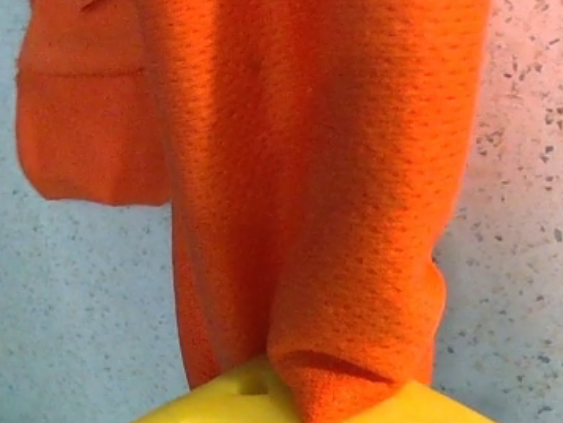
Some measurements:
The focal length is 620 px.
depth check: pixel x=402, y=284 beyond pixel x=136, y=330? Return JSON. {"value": false}
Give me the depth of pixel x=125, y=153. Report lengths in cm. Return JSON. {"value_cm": 29}
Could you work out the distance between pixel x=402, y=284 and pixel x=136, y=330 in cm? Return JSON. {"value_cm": 31}
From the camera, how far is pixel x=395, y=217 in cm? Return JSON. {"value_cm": 7}
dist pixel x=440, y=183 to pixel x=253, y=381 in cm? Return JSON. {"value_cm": 4}
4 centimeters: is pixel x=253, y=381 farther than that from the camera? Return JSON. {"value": true}
